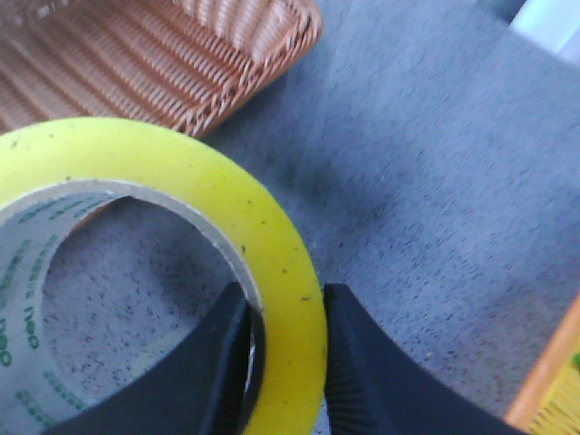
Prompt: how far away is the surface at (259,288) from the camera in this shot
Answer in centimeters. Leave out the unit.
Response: 9.6

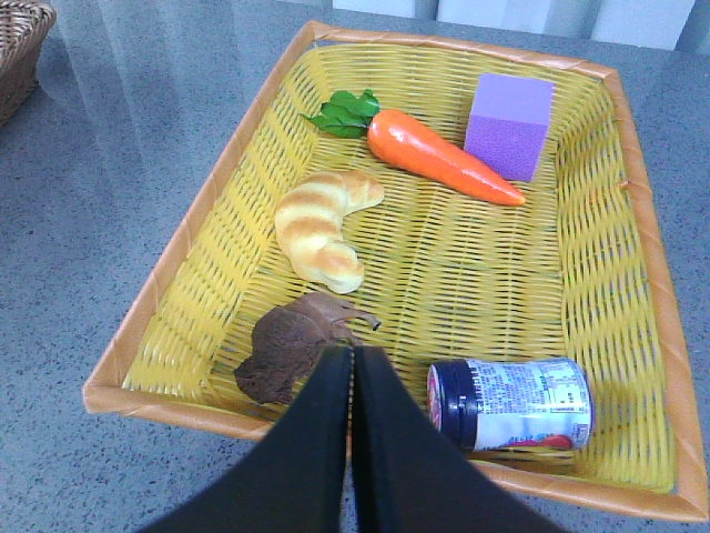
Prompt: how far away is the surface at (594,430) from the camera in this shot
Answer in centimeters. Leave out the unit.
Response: 29.9

